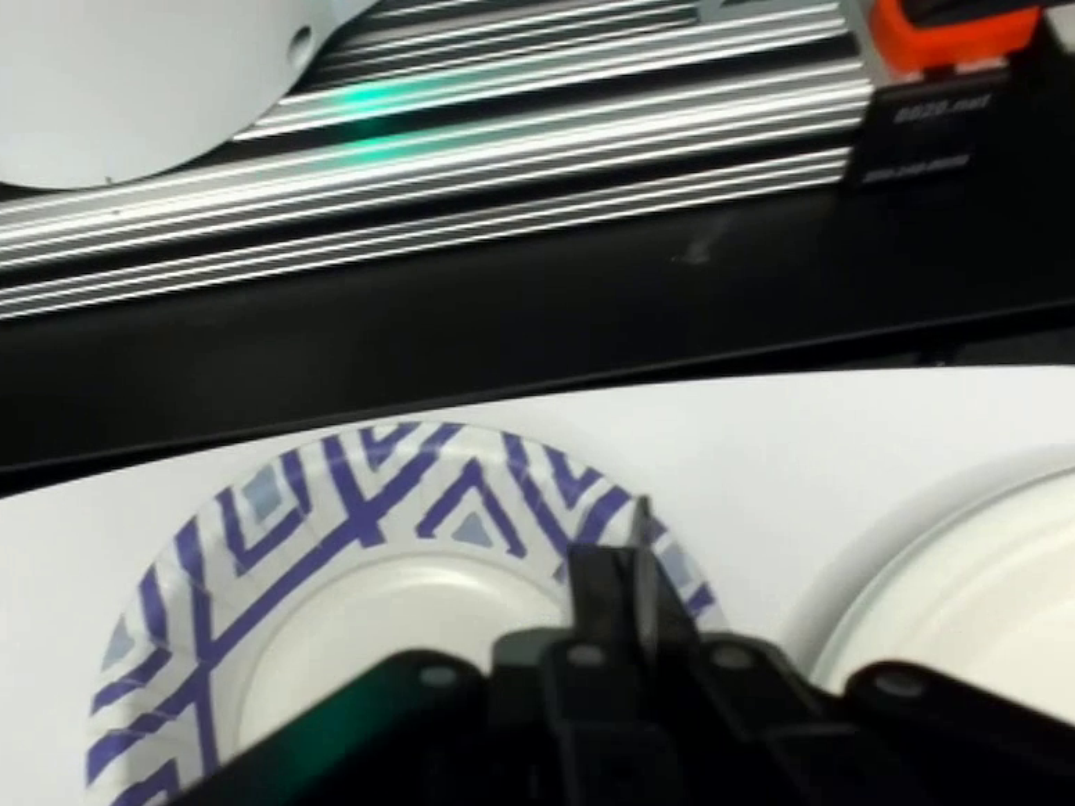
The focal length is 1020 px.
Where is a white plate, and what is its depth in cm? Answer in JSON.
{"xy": [377, 551], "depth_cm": 27.3}
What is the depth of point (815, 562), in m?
0.268
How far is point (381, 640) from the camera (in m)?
0.266
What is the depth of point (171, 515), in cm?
29.6
